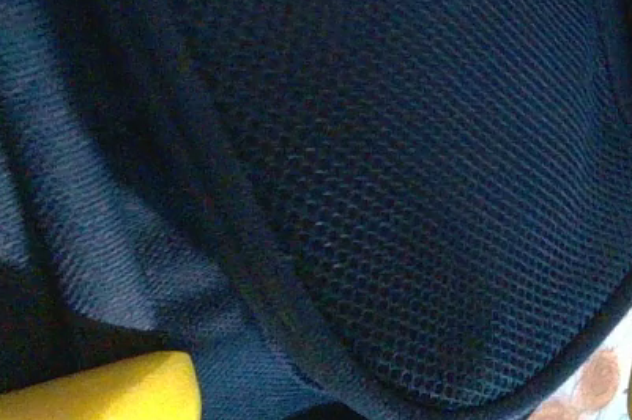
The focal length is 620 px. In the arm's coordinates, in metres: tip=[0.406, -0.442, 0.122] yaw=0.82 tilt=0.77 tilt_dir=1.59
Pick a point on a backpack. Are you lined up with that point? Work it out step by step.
Backpack: at (312, 82)
Where the gripper would land if lowered straight down: (408, 374)
Offset right in the picture: about -0.015 m
Offset up in the picture: about 0.044 m
Picture right, in the arm's axes = (cos(yaw), sin(yaw)) = (cos(0.82), sin(0.82)) = (0.682, 0.731)
Picture up, in the arm's axes = (-sin(yaw), cos(yaw)) = (-0.731, 0.682)
Move = offset right * picture right + offset up * picture up = -0.015 * (0.682, 0.731) + 0.044 * (-0.731, 0.682) = (-0.042, 0.019) m
Target = tip + move = (0.406, -0.442) + (-0.042, 0.019) = (0.364, -0.423) m
Distance to move = sqrt((-0.042)^2 + 0.019^2) = 0.046 m
Lined up (within 0.02 m)? 0.046 >= 0.02, so no
